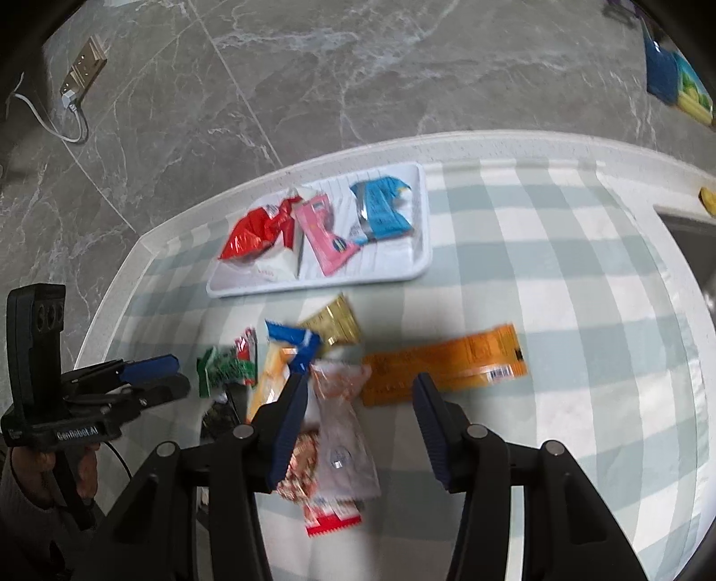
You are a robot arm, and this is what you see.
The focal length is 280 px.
Measured from the camera, the spot at (410, 170) is 32.4cm away.
Between the long orange packet at pixel (442, 367) and the spot at (291, 196), the object deeper in the scene is the spot at (291, 196).
The estimated distance from the checked cloth at pixel (582, 313) to the long orange packet at pixel (442, 367) is 14.2cm.
The photo places the checked cloth at pixel (582, 313) at a depth of 18.4cm.
In the real scene, the spot at (340, 375) and the spot at (410, 170) are separated by 27.4cm, point to point.
The segment joining the spot at (464, 335) and the spot at (291, 196) has a length of 28.2cm.
